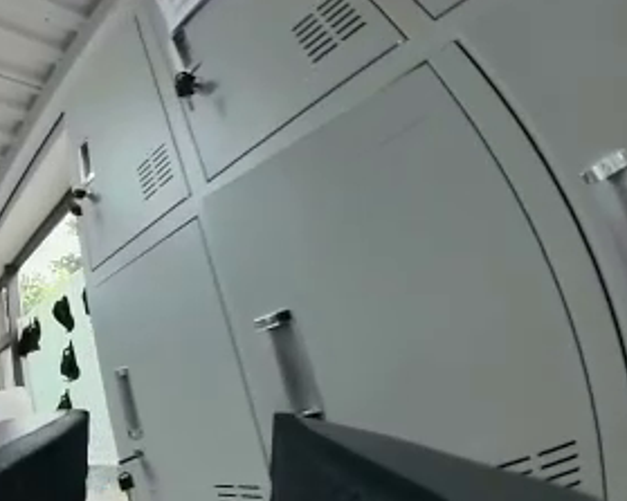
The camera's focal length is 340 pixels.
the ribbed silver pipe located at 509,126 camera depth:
Ribbed silver pipe not found
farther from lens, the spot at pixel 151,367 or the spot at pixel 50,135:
The spot at pixel 50,135
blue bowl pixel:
Not in this picture
